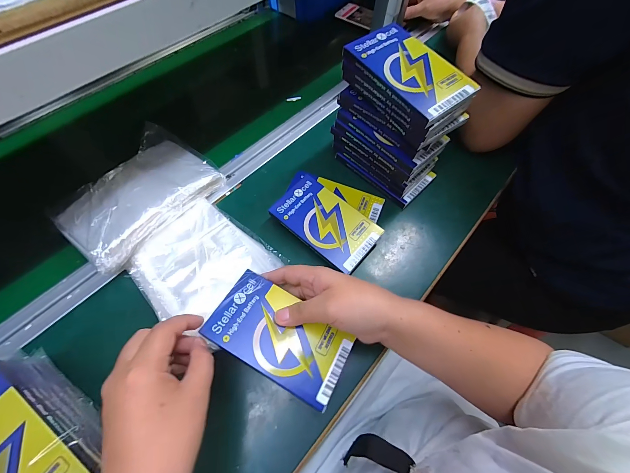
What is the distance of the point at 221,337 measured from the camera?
0.26 meters

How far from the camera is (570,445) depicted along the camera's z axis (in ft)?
0.54

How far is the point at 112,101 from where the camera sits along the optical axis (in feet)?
1.54

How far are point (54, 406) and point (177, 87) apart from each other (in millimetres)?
567

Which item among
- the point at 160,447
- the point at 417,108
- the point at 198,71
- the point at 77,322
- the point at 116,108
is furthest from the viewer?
the point at 198,71

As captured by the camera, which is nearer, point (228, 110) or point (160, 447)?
point (160, 447)

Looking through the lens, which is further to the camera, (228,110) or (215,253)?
(228,110)

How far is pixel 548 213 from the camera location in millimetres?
439

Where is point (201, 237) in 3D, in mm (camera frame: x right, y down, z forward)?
(-145, 2, 349)

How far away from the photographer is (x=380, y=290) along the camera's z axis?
0.842ft

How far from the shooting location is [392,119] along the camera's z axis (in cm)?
32.6

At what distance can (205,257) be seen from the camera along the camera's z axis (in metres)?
0.34

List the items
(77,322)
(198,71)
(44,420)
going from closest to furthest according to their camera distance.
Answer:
(44,420)
(77,322)
(198,71)

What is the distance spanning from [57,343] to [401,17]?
2.183ft

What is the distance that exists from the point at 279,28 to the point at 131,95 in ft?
1.29

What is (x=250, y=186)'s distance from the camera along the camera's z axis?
41.0cm

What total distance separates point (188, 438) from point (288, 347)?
101mm

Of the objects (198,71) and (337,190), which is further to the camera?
(198,71)

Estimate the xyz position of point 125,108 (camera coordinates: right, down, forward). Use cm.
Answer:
(-33.6, -22.7, 48.7)

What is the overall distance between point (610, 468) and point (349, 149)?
1.239ft

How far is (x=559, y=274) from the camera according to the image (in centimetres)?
46.6

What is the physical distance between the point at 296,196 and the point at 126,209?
20.6 cm

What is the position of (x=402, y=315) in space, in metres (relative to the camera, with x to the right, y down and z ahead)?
(0.078, 0.070, 0.243)
